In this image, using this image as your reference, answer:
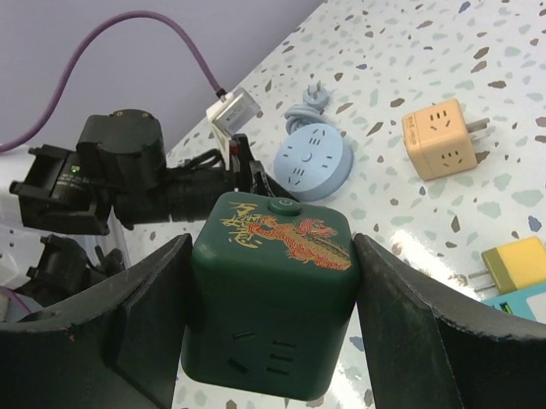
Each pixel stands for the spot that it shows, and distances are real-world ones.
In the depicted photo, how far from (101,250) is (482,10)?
2.249 ft

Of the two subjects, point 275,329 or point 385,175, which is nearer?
point 275,329

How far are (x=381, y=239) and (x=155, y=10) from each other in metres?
0.56

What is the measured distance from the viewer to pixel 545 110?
380 mm

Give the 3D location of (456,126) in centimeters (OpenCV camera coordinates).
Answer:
(17.4, -7.4, 36.1)

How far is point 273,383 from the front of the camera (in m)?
0.13

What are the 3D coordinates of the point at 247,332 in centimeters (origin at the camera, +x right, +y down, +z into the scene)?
(-0.8, 4.1, 12.4)

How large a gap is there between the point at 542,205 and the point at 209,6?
2.061ft

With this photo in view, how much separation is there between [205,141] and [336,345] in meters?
0.63

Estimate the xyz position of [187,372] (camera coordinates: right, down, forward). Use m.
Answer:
(-0.029, 0.058, 0.134)

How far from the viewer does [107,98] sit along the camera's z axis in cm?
71.8

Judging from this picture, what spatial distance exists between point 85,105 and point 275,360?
0.72m

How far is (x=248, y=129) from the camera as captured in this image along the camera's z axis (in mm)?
656

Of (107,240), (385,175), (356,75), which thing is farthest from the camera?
(107,240)

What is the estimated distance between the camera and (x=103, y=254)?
70.1 centimetres

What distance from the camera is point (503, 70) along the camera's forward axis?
43.2 centimetres

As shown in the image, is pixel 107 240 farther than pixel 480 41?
Yes

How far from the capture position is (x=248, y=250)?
0.12m

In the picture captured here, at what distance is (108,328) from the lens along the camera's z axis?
0.07 m

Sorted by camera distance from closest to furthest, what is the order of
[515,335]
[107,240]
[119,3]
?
1. [515,335]
2. [119,3]
3. [107,240]

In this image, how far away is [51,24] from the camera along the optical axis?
619mm

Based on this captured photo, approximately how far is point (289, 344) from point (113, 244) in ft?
2.14

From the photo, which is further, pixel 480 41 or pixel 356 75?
pixel 356 75
